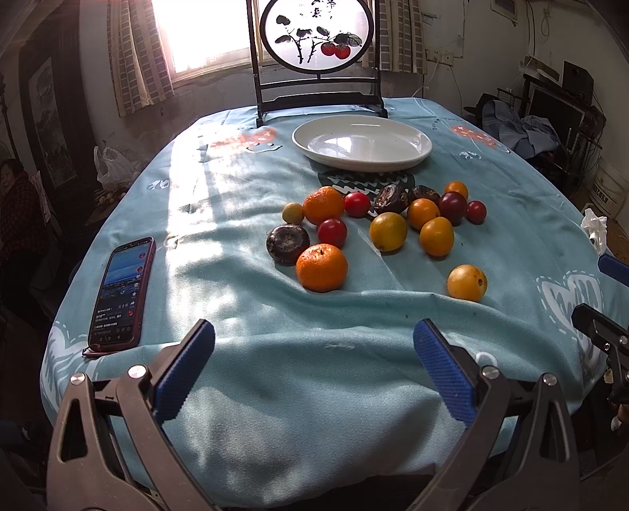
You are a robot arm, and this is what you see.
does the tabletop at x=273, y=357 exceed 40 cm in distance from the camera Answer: no
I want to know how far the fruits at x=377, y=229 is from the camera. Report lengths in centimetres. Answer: 23.5
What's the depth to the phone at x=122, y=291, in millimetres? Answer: 217
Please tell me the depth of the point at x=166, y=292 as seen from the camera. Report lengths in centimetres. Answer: 22.6
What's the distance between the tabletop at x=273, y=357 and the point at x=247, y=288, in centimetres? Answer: 8.9
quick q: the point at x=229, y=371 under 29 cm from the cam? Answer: yes
